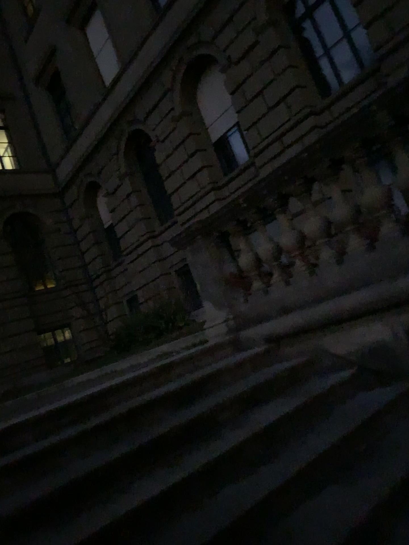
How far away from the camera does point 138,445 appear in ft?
7.64

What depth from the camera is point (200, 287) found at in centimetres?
425

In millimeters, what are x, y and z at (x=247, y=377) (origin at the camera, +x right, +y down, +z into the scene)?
(298, 752, 3084)

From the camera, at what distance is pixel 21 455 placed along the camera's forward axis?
7.45 feet

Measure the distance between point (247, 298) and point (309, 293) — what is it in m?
0.66

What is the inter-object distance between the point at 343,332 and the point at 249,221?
125cm

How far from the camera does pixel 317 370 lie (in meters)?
3.09

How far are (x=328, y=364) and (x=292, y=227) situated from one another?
3.52 feet

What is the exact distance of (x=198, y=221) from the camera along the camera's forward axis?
4102 millimetres

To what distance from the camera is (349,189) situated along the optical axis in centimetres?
312

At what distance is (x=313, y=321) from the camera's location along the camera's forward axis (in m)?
3.17

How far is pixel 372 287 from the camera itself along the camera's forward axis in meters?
2.89

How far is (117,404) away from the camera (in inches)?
111

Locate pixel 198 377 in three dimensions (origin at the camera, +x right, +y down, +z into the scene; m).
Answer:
(-0.04, 0.76, 3.11)

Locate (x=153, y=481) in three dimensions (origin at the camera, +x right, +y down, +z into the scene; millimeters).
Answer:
(-221, 951, 2002)

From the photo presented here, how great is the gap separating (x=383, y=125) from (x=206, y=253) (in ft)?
6.32
